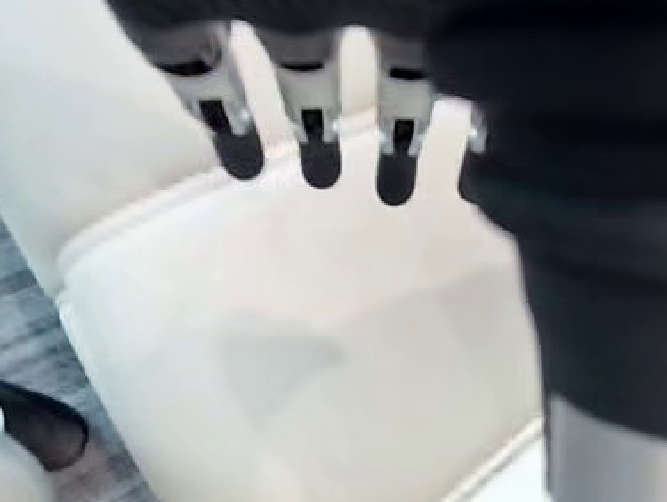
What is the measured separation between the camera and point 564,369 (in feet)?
0.193

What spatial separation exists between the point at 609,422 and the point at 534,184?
29mm

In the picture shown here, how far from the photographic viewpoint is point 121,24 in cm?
8.6

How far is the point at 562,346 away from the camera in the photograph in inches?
2.27

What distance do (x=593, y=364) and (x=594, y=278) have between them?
0.034ft

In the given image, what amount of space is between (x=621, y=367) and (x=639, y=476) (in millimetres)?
15

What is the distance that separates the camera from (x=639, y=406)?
0.175 ft

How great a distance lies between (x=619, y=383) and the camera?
54 millimetres

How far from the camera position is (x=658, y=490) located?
0.185 feet

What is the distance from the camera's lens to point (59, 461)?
47.7 centimetres

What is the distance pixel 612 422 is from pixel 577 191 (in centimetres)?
2.7

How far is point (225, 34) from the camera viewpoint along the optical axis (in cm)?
10.8

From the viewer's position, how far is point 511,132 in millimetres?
52

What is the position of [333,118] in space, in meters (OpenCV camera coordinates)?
(0.000, -0.037, 0.154)

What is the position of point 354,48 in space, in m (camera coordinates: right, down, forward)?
(0.009, -0.081, 0.224)

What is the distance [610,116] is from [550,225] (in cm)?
1.1

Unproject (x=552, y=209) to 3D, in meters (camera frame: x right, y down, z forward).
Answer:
(0.021, -0.004, 0.050)
